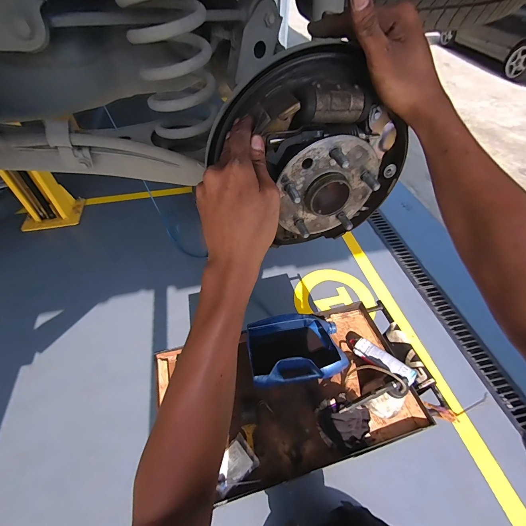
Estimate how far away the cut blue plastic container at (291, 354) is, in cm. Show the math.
Edges: (249, 358), (348, 358)
Real span ≈ 34.3 cm
Span in pixels = 348 - 249 = 99 px
Focal length ≈ 280 px
Distance from the camera = focal length · real span / span in pixels = 280 · 34.3 / 99 = 97.0 cm
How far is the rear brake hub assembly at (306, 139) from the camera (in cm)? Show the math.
Edges: (207, 165), (352, 42)
Real span ≈ 25.6 cm
Span in pixels = √((352 - 207)² + (165 - 42)²) = 190 px
Distance from the camera = focal length · real span / span in pixels = 280 · 25.6 / 190 = 37.7 cm
